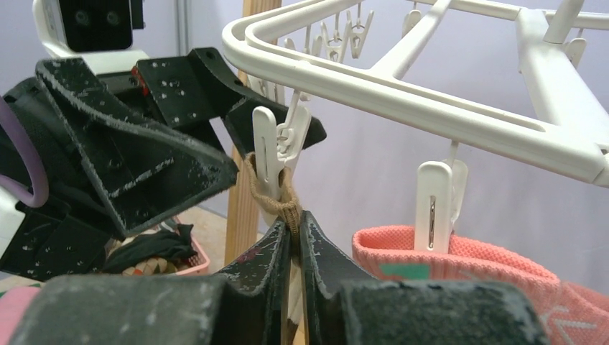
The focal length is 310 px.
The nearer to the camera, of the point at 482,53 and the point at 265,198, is the point at 265,198.
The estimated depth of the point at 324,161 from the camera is 0.739 meters.
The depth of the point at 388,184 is 0.666 meters.
